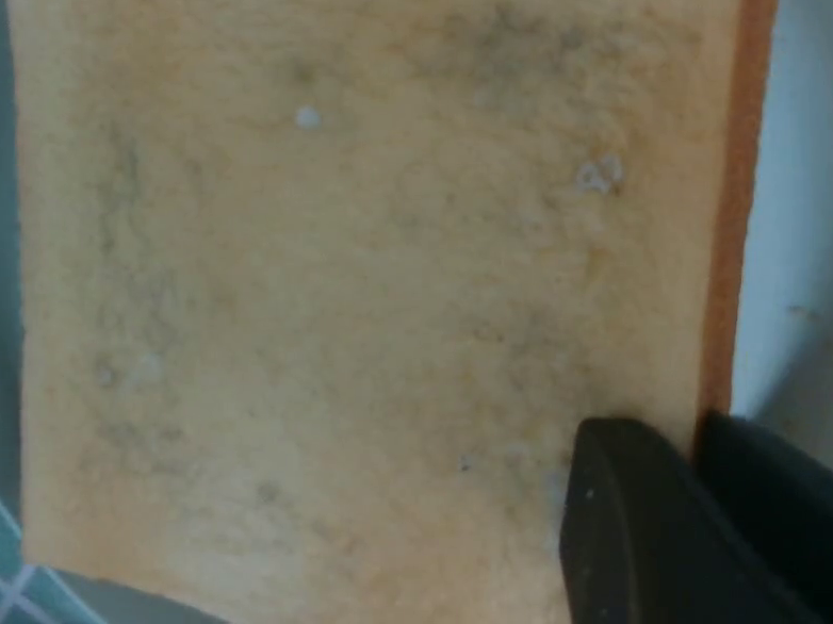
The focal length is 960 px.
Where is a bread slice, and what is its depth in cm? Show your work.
Pixel: (348, 230)
Edges: (22, 260), (745, 235)
Apparent size = sqrt((745 - 22)^2 + (260 - 235)^2) = 723 px
Physical size ≈ 10.1 cm
Distance = focal length * physical size / apparent size = 960 * 10.1 / 723 = 13.4 cm
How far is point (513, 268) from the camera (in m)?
0.121
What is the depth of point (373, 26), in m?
0.125
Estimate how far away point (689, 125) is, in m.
0.111
